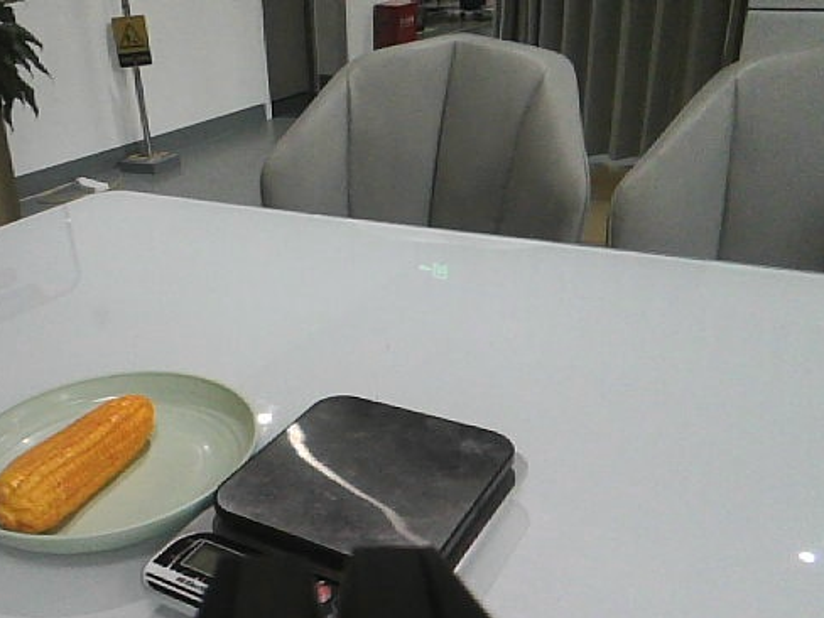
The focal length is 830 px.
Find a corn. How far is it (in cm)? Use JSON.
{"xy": [53, 480], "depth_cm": 49.0}
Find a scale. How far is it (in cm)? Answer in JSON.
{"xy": [360, 473], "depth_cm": 47.4}
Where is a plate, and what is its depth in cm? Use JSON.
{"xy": [203, 438], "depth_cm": 57.7}
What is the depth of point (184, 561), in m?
0.439
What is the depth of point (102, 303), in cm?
83.8
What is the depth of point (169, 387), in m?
0.619
